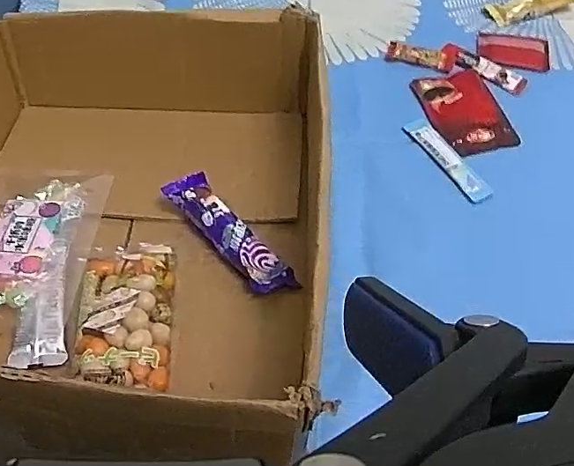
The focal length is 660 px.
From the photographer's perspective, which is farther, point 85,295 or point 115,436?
point 85,295

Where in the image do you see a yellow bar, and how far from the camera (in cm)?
[531, 2], 70.2 cm

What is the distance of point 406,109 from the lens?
0.618 metres

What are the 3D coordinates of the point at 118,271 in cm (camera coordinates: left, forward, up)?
(11.1, 43.2, -2.7)

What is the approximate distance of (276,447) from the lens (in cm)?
31.0

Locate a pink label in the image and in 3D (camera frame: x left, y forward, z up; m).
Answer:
(28, 240), at (0.182, 0.444, -0.008)

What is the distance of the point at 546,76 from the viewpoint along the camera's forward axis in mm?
643

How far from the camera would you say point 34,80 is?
55.7cm

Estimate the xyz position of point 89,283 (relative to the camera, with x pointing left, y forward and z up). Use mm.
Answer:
(129, 425, -35)

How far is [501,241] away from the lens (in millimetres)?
513

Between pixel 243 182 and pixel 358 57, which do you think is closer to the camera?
pixel 243 182

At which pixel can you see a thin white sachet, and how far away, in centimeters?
(41, 328), 40.6 centimeters

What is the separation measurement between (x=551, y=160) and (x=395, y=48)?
21.3 cm

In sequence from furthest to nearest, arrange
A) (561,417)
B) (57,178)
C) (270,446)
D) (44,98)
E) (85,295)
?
(44,98) → (57,178) → (85,295) → (270,446) → (561,417)

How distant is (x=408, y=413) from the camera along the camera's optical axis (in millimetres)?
75

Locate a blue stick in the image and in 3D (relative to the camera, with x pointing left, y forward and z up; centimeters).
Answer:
(447, 160), at (-14.2, 56.6, 5.9)

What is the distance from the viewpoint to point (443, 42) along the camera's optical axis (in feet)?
2.256

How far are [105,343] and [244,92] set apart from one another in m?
0.265

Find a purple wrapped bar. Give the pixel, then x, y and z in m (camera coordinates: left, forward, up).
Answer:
(231, 235), at (0.038, 0.452, -0.002)

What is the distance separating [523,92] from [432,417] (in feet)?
2.023

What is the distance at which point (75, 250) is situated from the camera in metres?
0.444

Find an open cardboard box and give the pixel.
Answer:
[315, 151]

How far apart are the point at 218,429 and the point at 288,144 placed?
0.985 feet
